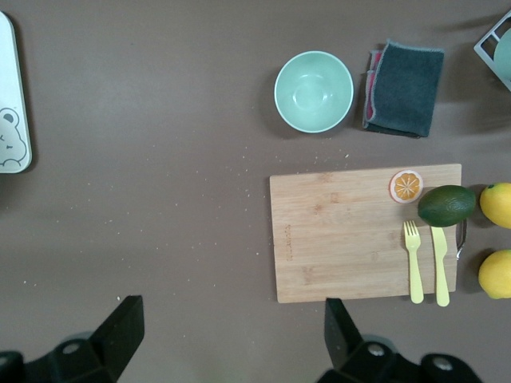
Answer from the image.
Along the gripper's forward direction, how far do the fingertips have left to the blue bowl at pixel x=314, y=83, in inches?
Close to 14.2 in.
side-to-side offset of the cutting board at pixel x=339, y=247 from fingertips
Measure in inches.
Approximately 6.3 in to the right.
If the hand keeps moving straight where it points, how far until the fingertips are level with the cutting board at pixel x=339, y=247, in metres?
The cutting board at pixel x=339, y=247: 0.379 m.
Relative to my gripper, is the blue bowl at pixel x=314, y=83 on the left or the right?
Right, no doubt.
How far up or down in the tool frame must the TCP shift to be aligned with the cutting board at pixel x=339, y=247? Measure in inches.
Move 3.3 in down.
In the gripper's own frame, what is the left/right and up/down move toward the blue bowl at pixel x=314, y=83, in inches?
It's 4.2 in to the right and 7.8 in up.
